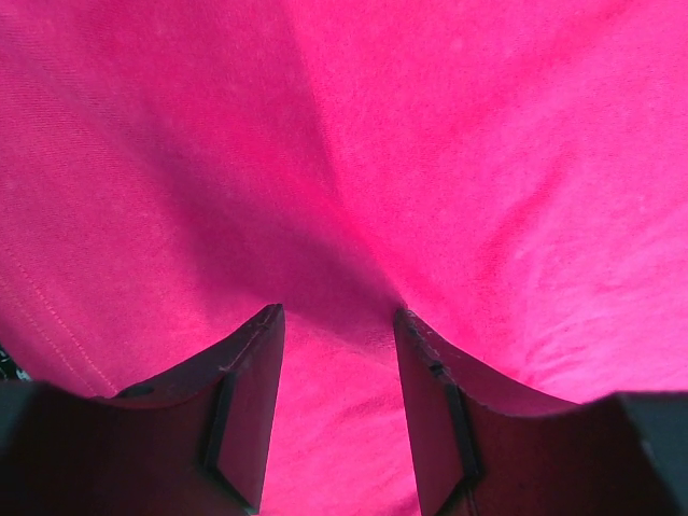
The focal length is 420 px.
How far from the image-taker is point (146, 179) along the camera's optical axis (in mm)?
130

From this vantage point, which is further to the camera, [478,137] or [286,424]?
[286,424]

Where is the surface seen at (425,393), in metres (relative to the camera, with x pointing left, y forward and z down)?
(-0.019, 0.097, 0.032)

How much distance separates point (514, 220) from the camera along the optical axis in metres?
0.16

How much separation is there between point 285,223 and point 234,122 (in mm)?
37

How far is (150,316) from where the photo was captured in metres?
0.15

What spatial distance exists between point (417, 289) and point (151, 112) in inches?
4.38

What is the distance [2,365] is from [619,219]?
24.6 cm

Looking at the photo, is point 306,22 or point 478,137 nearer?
point 306,22

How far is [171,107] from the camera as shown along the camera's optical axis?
0.12 m

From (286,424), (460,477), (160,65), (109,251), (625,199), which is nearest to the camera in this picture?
(460,477)

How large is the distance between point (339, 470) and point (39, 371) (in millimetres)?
141

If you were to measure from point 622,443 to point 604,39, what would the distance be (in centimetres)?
14.7

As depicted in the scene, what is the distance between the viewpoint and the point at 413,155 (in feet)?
0.47

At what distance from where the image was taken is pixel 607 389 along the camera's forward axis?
0.721ft

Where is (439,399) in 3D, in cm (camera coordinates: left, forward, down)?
(-1.9, 8.2, 2.8)

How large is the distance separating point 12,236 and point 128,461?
0.375 feet

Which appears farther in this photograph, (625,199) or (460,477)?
(625,199)

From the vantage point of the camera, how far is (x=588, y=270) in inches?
7.01

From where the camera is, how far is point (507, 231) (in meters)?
0.16

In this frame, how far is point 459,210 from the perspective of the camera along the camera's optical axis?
0.508 ft

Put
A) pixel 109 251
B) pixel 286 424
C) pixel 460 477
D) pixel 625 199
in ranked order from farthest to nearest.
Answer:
pixel 286 424 > pixel 625 199 > pixel 109 251 > pixel 460 477

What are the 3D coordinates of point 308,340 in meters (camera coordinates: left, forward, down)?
(0.014, 0.170, 0.034)
